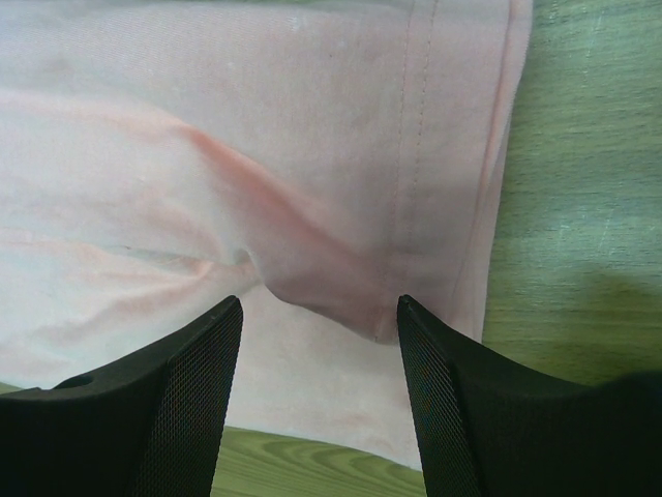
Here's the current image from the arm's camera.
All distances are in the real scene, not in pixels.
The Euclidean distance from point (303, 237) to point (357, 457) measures 127 mm.
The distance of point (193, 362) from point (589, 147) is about 132 mm.
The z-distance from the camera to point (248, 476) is 244 mm.
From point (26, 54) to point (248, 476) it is 241 mm.
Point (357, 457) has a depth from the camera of 210 mm.
